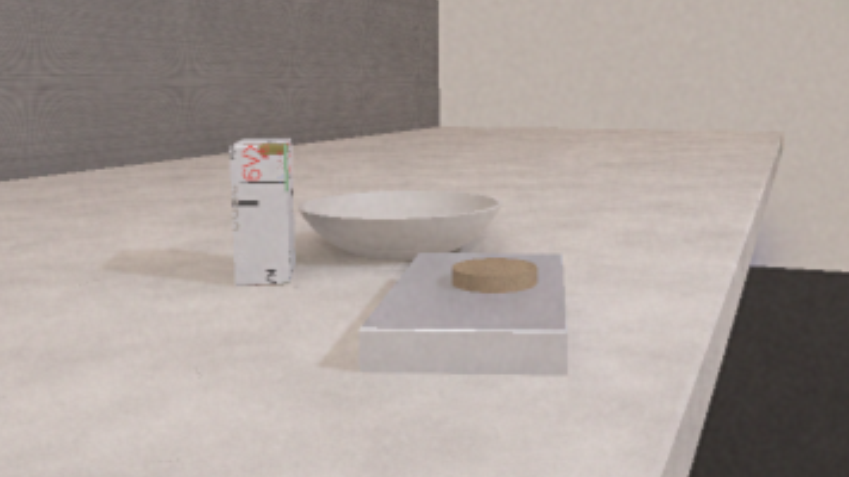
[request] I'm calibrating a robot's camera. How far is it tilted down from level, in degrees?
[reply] 10
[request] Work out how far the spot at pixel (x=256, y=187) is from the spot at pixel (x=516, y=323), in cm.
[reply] 17.0
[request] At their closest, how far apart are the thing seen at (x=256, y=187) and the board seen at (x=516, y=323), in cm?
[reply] 6.1
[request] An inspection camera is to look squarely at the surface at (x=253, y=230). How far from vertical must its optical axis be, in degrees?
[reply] 90
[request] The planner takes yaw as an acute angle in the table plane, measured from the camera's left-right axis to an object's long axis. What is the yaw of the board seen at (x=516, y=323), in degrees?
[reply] 82
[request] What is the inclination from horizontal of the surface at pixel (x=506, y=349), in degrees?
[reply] 90
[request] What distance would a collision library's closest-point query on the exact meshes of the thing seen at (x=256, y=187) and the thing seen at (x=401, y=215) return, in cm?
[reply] 0.6
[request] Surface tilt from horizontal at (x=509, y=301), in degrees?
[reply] 2
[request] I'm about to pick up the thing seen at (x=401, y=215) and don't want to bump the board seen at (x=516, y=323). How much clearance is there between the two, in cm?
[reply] 2.7
